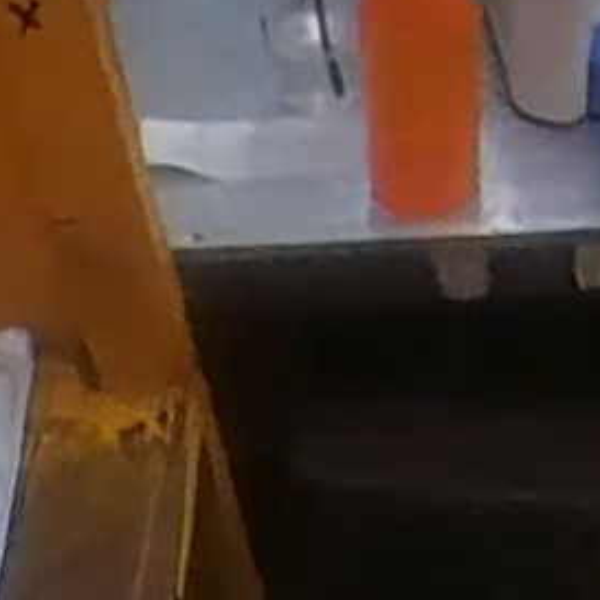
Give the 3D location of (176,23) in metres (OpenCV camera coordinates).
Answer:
(-0.096, -0.216, 1.037)

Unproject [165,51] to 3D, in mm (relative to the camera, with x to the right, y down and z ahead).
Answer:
(-107, -198, 1056)

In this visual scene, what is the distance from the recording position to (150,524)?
659 mm

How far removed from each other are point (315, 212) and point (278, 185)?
0.032 meters

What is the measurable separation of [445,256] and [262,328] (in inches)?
5.82

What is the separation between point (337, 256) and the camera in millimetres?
829

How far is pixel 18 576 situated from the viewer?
0.646 metres

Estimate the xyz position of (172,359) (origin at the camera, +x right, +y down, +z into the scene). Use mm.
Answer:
(-71, 33, 716)

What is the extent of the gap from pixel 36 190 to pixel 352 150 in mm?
261

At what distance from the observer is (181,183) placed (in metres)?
0.862

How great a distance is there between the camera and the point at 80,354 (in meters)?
0.731

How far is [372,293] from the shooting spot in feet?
2.886

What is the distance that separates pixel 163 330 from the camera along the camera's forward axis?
704mm

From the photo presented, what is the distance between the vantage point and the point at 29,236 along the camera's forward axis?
67.5cm

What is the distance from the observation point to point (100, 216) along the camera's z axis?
663mm

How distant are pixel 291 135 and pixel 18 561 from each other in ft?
1.148

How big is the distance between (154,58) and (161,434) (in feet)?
1.464

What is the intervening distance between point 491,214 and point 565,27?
0.532 feet
